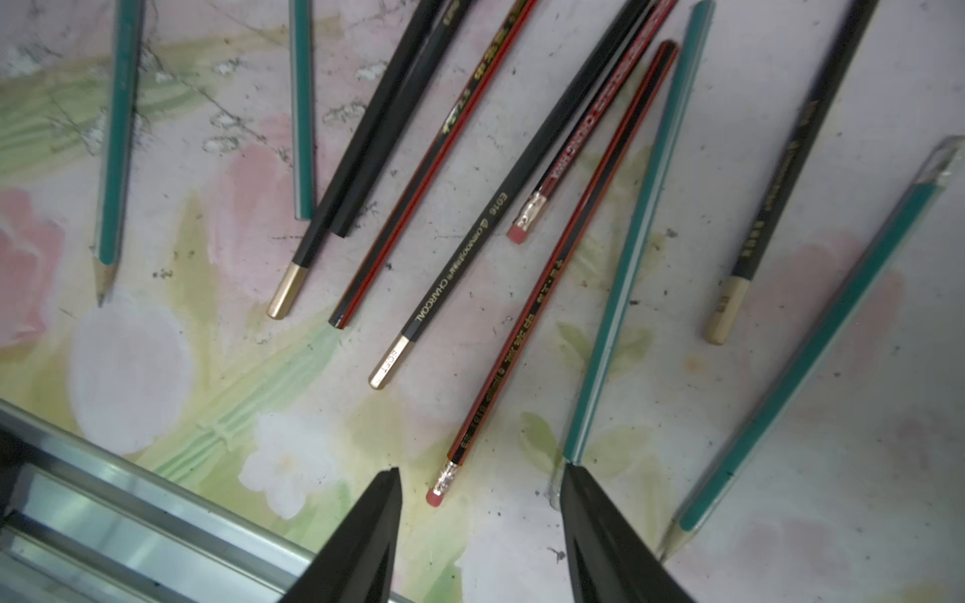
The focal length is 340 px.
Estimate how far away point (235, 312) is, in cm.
14.7
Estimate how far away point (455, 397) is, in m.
0.142
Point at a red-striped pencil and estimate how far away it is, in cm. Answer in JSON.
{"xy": [544, 193], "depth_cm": 13.2}
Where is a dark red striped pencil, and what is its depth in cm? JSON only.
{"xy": [665, 57], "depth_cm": 12.9}
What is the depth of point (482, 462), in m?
0.142
